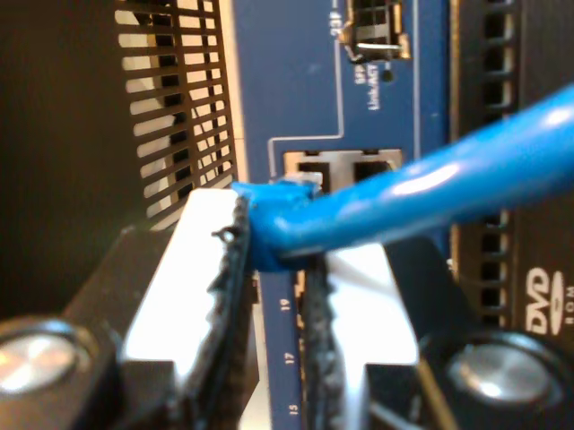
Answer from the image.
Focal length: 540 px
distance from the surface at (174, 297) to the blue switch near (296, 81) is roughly 55 millimeters
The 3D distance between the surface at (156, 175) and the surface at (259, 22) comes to 284 millimeters.
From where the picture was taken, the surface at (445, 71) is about 103 millimeters away.
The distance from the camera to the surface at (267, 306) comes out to 130 millimeters.
